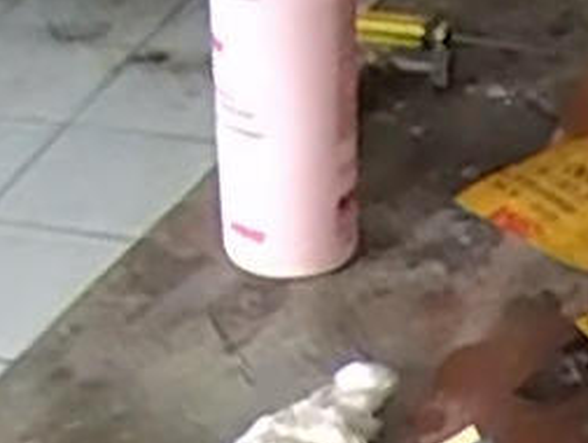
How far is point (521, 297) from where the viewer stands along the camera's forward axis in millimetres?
801

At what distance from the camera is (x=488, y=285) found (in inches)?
32.37

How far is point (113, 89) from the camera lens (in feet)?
7.88

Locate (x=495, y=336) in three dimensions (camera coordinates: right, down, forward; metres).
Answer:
(0.108, 0.062, 0.771)

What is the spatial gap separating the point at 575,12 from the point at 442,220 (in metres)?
0.34

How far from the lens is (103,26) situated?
2.68 metres

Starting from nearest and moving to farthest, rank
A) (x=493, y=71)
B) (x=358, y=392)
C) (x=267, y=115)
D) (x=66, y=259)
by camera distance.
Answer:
1. (x=358, y=392)
2. (x=267, y=115)
3. (x=493, y=71)
4. (x=66, y=259)

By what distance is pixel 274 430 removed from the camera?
691 millimetres

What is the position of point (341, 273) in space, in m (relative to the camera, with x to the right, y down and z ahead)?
(0.027, 0.030, 0.826)

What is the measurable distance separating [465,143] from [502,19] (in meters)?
0.20

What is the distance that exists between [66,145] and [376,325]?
1522 millimetres

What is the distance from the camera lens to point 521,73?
1.05 meters

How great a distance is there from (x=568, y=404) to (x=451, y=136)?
0.31 metres

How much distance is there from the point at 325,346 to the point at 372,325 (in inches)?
1.32

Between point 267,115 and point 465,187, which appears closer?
point 267,115

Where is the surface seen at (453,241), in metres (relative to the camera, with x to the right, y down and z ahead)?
(0.096, 0.012, 0.870)

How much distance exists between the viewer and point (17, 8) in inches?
106.95

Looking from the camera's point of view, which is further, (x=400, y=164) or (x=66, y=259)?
(x=66, y=259)

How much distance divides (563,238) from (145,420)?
10.93 inches

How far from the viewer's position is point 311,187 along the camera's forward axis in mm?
813

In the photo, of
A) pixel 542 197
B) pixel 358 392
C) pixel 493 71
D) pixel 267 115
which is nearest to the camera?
pixel 358 392

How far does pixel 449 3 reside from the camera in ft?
3.81

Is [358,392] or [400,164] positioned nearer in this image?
[358,392]
